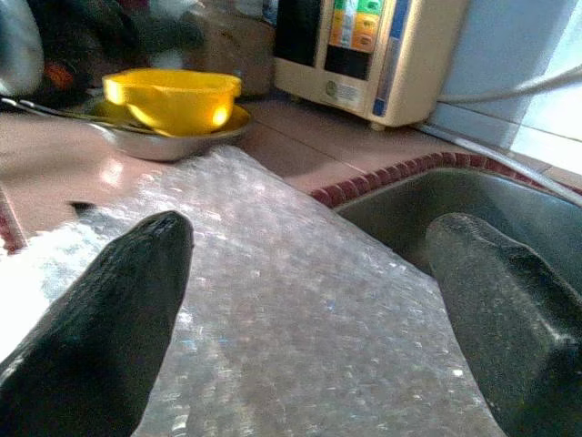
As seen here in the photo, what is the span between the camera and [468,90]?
0.51 metres

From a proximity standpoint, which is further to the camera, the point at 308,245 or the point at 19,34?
the point at 19,34

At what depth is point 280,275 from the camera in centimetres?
16.8

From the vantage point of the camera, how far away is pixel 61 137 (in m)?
0.36

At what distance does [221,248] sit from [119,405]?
0.12 metres

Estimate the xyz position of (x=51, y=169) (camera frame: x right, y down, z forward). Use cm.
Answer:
(-19.8, -3.6, 30.2)

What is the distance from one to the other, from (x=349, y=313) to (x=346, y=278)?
19mm

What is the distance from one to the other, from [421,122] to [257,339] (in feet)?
1.51

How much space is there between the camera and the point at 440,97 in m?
0.54

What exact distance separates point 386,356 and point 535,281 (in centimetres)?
8.4

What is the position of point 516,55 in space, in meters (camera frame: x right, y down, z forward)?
(0.291, -0.202, 0.463)

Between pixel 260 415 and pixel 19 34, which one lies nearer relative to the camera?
pixel 260 415

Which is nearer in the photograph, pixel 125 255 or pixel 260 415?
pixel 125 255

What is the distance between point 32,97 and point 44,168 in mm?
145

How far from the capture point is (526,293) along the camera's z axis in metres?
0.06

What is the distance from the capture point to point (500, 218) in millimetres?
438

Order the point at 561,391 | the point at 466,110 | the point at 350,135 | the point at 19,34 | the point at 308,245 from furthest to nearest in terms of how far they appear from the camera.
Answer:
1. the point at 466,110
2. the point at 350,135
3. the point at 19,34
4. the point at 308,245
5. the point at 561,391

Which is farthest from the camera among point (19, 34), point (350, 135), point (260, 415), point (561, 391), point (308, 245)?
point (350, 135)

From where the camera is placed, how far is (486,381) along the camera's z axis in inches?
2.89

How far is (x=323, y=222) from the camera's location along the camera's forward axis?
0.646 feet

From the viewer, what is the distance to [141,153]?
330 millimetres

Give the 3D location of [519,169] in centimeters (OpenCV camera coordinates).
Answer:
(26.8, -5.1, 42.1)

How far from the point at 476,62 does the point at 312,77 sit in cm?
22.8
